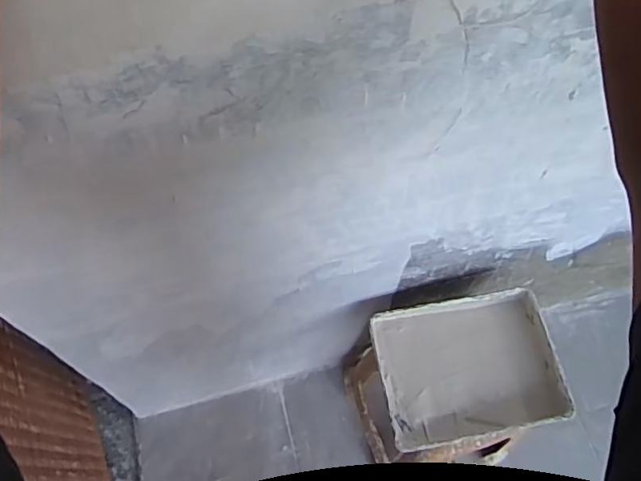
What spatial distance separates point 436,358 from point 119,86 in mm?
846

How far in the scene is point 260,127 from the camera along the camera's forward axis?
24.41 inches

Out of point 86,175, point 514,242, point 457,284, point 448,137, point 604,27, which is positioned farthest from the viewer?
point 457,284

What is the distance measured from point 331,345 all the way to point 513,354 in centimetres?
55.6

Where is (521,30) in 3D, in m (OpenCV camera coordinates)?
(0.208, -0.217, 0.581)

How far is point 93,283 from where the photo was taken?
83.7cm

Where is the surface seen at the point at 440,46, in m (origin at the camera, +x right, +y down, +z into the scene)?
(0.123, -0.198, 0.576)

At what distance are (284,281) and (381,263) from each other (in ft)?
0.62

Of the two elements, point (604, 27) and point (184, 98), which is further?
point (184, 98)

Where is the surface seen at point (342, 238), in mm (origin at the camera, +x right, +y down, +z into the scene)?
(36, -3, 917)

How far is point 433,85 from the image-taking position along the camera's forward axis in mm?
626

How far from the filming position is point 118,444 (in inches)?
59.98

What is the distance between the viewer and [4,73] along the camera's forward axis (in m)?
0.47

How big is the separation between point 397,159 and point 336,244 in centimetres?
23.4

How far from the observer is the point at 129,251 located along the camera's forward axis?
0.78 m

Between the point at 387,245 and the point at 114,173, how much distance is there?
52.5 cm

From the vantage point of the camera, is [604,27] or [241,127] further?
[241,127]

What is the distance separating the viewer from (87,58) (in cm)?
47.7

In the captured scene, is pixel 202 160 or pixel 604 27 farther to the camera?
pixel 202 160

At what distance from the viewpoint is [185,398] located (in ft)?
4.83

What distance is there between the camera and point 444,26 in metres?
0.55

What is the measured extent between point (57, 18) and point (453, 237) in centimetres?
76.5

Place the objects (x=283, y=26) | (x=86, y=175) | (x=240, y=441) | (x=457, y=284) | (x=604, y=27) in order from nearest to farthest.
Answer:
(x=604, y=27) → (x=283, y=26) → (x=86, y=175) → (x=457, y=284) → (x=240, y=441)
